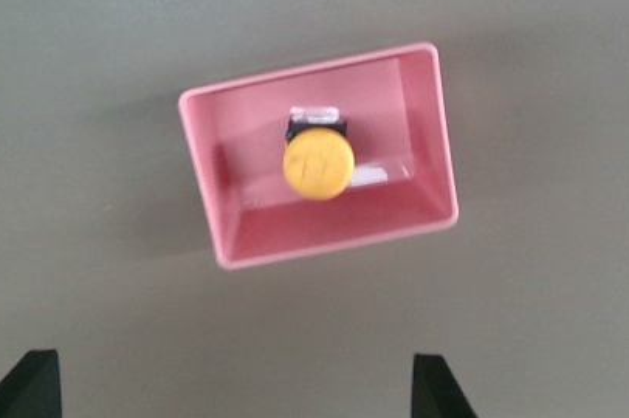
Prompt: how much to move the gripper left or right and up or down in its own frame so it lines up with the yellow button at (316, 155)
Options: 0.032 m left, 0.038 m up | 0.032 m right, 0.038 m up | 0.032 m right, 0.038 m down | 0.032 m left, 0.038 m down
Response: 0.032 m right, 0.038 m up

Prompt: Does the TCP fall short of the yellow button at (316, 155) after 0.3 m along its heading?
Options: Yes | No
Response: No

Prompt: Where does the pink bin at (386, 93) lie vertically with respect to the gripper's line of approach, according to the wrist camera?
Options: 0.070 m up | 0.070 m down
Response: 0.070 m up

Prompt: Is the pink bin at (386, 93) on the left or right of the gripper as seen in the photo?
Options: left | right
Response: right

